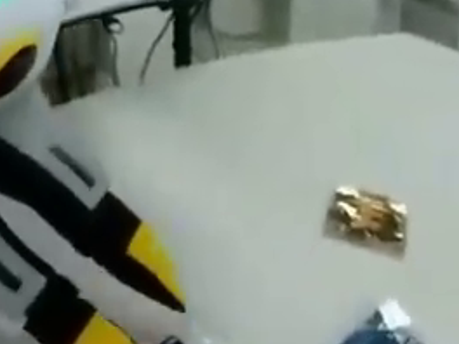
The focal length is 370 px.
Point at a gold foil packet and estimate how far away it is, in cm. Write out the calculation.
Pixel: (367, 219)
Edges: (329, 208), (406, 230)
Apparent span = √((406 - 329)² + (230 - 208)²) = 80 px
Actual span ≈ 6.5 cm
Distance from the camera = focal length × actual span / apparent span = 370 × 6.5 / 80 = 30.1 cm
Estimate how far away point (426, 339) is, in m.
0.20
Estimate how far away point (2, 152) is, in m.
0.12
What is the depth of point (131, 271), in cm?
15.7
